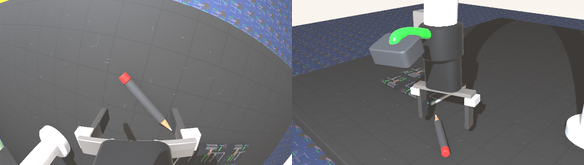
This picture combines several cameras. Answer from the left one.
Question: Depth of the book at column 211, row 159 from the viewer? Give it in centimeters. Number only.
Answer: 20.8

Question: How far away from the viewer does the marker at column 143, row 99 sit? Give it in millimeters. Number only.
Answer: 170

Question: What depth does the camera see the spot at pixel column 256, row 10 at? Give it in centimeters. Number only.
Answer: 67.7

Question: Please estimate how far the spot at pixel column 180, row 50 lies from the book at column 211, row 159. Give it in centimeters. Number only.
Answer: 23.1

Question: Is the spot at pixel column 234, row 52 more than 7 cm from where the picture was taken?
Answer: Yes.

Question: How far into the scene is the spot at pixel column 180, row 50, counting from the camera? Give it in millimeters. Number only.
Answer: 160

